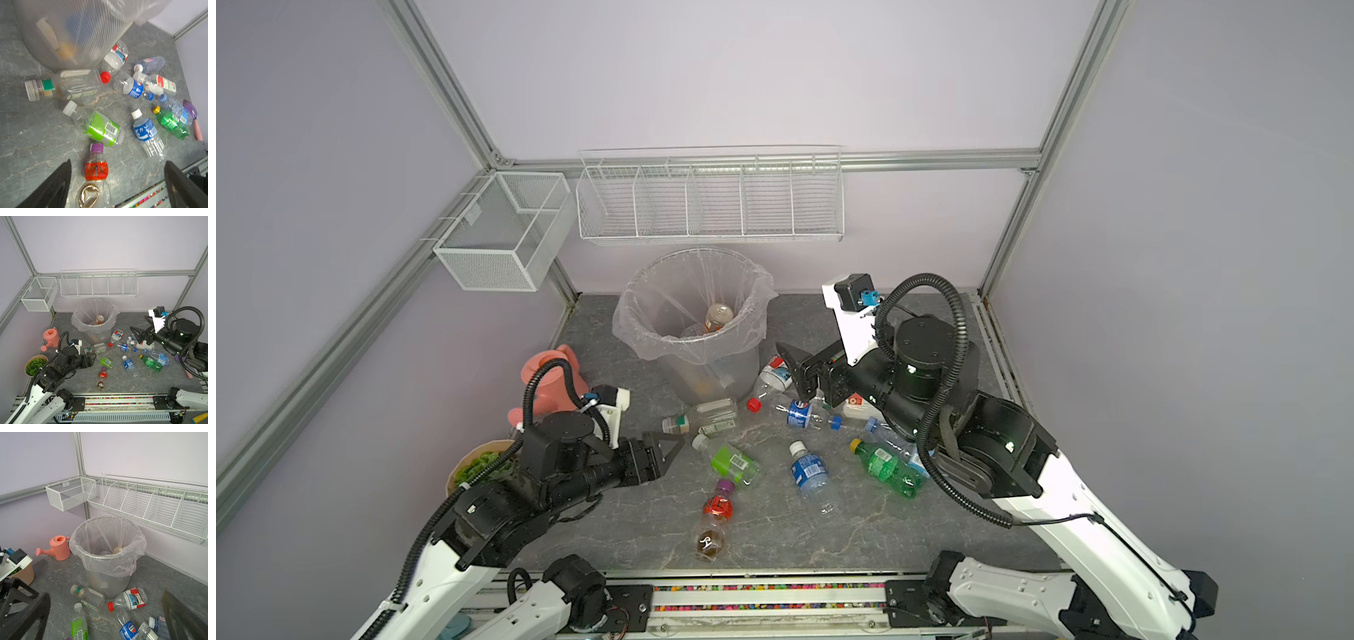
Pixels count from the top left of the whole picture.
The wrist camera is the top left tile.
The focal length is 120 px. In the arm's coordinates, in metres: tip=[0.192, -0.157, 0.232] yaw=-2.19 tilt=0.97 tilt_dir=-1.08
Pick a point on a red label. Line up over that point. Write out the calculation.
Red label: pixel (95, 171)
Spot straight below the gripper: (60, 158)
Gap right in the image ≈ 0.064 m
Gap up in the image ≈ -0.024 m
Image right, in the arm's axes = (cos(yaw), sin(yaw)) = (cos(-2.19), sin(-2.19)) = (-0.580, -0.814)
Image up, in the arm's axes = (-sin(yaw), cos(yaw)) = (0.814, -0.580)
Move = gap right * image right + gap up * image up = 0.064 * (-0.580, -0.814) + (-0.024) * (0.814, -0.580) = (-0.057, -0.038) m
Goal = tip + move = (0.192, -0.157) + (-0.057, -0.038) = (0.135, -0.195) m
Length of the move = sqrt((-0.057)^2 + (-0.038)^2) = 0.069 m
Lined up already (within 0.02 m)? 0.069 >= 0.02, so no
